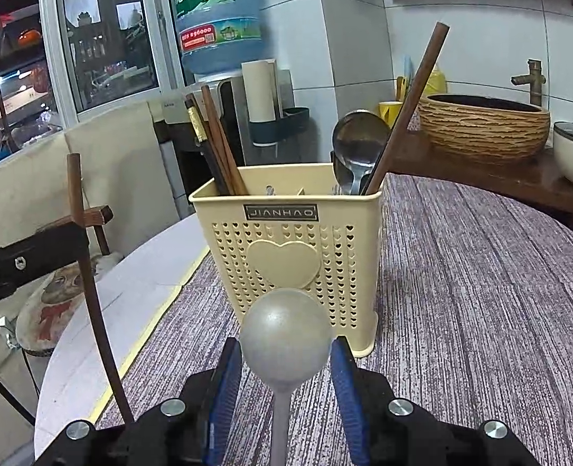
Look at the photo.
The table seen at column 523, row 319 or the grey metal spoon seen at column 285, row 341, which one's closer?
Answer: That's the grey metal spoon.
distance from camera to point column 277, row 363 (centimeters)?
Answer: I'd say 11.6 cm.
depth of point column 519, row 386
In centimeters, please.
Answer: Point column 519, row 386 sits about 19.9 cm away.
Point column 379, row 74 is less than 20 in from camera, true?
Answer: Nope
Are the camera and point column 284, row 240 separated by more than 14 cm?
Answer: Yep
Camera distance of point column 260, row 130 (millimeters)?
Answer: Maybe 831 mm.
